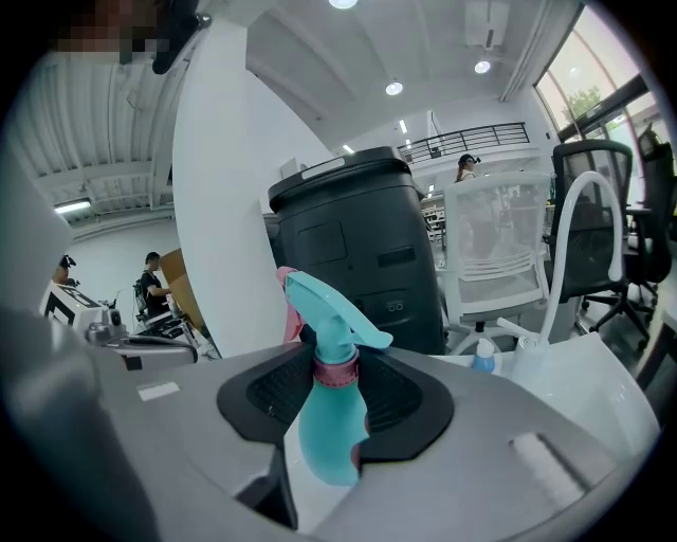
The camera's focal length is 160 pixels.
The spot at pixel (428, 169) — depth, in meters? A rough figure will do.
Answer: 4.11
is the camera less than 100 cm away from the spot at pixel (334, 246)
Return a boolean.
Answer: True
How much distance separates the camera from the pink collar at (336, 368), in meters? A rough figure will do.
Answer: 0.09
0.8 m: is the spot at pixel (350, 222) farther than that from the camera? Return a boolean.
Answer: False
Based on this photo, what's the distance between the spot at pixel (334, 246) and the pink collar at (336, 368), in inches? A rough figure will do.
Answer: 17
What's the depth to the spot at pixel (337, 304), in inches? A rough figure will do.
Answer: 4
